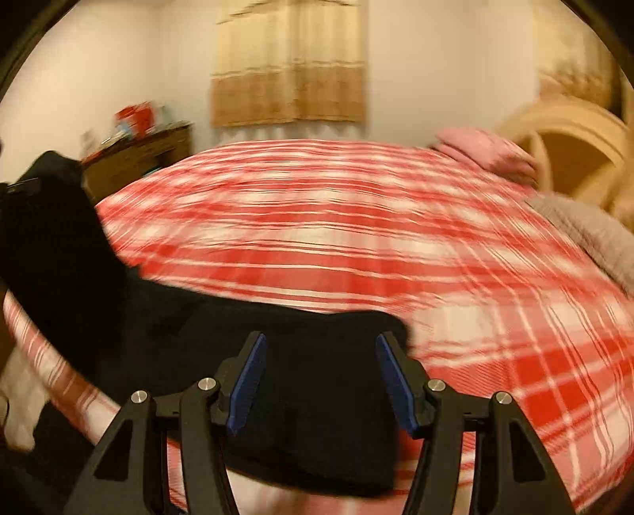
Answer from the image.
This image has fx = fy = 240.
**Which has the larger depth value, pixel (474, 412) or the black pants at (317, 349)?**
Looks like the black pants at (317, 349).

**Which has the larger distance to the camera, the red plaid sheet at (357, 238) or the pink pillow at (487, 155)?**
The pink pillow is deeper.

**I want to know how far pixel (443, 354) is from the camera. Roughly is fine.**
About 17 cm.

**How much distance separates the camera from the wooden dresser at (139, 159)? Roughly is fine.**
Maybe 148 cm.

